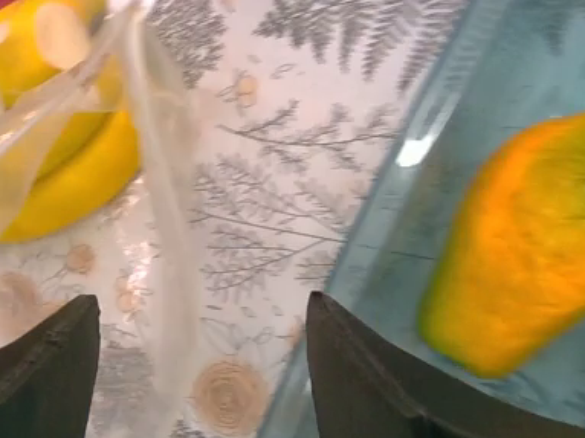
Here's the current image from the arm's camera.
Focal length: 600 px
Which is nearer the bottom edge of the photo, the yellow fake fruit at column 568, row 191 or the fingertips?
the fingertips
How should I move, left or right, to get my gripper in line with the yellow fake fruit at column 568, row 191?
right
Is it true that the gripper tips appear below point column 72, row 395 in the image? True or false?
false
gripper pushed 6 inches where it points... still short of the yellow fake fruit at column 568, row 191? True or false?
false
